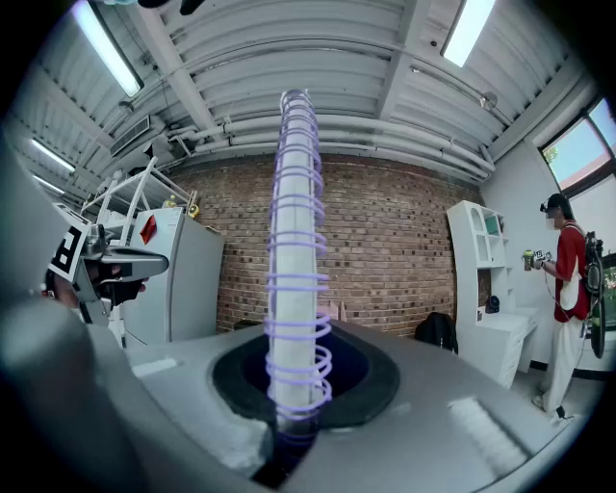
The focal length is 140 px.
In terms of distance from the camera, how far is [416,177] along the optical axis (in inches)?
55.40

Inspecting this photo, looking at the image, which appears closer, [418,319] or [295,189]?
[295,189]

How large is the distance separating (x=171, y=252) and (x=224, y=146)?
1.301 meters

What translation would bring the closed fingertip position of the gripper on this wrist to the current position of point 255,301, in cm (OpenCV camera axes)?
(-42.4, 42.2, 102.7)

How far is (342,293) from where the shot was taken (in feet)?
3.735

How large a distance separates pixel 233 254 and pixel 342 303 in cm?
102.9

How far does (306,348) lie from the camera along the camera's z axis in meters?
0.069

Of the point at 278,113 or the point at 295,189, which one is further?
the point at 278,113

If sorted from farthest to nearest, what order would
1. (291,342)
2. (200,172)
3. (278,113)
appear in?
(200,172) > (278,113) > (291,342)

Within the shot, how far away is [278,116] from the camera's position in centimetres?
106.9

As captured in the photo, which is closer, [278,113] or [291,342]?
[291,342]

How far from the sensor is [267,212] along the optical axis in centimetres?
131.9

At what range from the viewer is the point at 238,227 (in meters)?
1.291

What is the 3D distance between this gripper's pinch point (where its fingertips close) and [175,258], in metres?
0.957

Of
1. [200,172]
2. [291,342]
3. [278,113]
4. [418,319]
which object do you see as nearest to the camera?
[291,342]

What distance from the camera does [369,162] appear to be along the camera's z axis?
1455 millimetres

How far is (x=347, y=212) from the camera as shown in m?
1.303

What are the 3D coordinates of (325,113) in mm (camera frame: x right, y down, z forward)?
(206, -1466, 1282)

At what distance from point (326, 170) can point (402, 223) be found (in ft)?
3.085

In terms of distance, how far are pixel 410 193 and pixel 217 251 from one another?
6.561 ft

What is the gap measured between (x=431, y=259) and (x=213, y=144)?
8.509 ft

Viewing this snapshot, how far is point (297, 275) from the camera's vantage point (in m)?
0.074

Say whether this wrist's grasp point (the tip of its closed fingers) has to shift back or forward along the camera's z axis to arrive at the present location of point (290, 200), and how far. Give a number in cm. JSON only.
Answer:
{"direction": "back", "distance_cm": 2.3}

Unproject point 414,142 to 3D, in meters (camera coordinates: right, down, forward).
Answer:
(1.167, -1.124, 1.173)

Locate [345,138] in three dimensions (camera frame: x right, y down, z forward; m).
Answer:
(0.378, -1.070, 1.240)

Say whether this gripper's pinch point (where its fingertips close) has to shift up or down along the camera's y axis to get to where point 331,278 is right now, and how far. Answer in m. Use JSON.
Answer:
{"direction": "down", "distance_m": 0.224}

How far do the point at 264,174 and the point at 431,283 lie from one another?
6.638 feet
